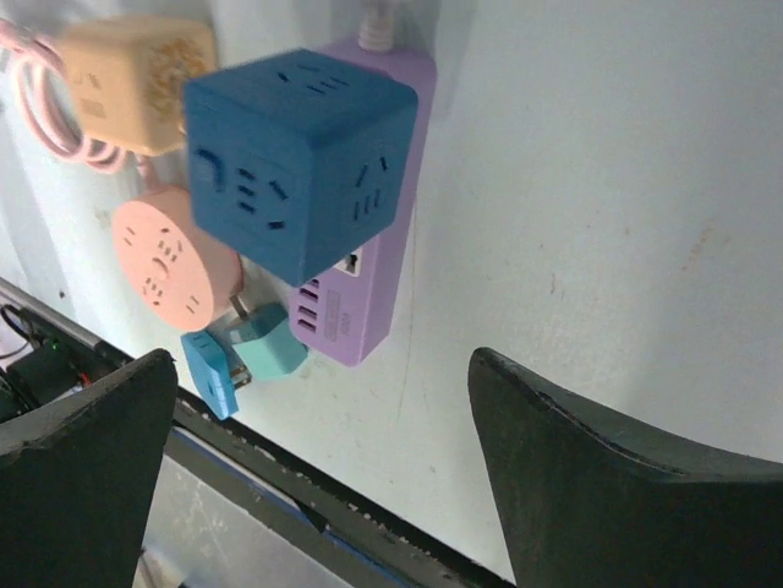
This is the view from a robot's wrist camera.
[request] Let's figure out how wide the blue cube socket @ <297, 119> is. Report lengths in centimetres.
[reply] 7.9 cm or so.
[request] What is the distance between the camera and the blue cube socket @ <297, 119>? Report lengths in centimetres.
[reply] Its depth is about 15.6 cm.
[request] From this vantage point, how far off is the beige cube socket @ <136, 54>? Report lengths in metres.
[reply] Roughly 0.237 m from the viewpoint.
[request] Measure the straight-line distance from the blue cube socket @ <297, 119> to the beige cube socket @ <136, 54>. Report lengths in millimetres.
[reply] roughly 125 mm
